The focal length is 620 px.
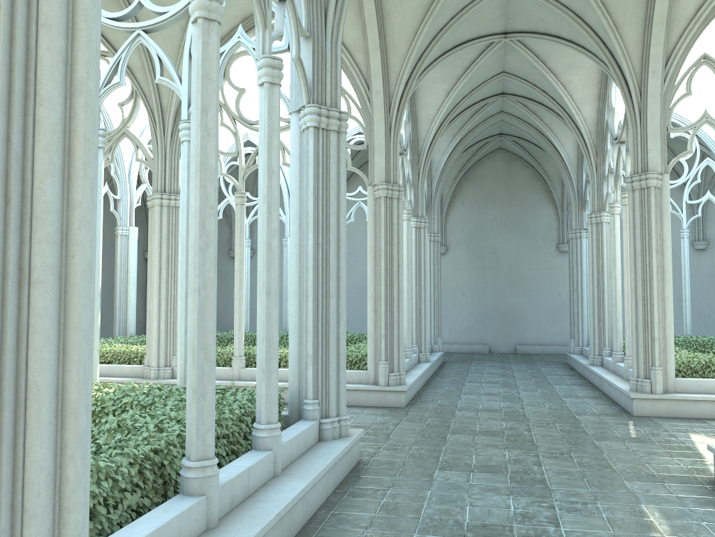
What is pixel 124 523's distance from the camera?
3.89 m

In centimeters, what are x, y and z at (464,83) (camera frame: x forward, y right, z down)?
(1485, 257, -443)

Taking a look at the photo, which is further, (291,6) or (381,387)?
(381,387)

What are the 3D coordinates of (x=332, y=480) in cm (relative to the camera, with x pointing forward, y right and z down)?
(611, -24, 209)

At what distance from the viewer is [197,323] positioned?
4.16 m

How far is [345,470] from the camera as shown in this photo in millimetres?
6634

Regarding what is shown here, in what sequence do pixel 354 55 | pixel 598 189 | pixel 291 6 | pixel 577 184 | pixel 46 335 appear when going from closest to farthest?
pixel 46 335 < pixel 291 6 < pixel 354 55 < pixel 598 189 < pixel 577 184

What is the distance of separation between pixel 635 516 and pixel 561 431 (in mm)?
3619

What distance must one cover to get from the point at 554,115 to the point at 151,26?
1166cm

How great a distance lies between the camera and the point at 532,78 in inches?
608

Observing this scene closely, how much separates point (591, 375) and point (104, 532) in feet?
42.5

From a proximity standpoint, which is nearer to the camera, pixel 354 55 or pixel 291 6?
pixel 291 6

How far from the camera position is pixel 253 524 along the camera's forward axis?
4.20m

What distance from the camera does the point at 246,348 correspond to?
13.1 meters

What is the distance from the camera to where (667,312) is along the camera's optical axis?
10461mm

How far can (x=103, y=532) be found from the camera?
374 centimetres

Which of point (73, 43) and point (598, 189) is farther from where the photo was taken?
point (598, 189)

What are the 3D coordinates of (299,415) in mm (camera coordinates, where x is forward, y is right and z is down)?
(6967, -656, 1654)

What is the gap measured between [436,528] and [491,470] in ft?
6.38

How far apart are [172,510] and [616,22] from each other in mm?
10214

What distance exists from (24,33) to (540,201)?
22489mm

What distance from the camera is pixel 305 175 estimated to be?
275 inches

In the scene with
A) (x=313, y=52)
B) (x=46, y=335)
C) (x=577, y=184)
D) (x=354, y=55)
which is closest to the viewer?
(x=46, y=335)
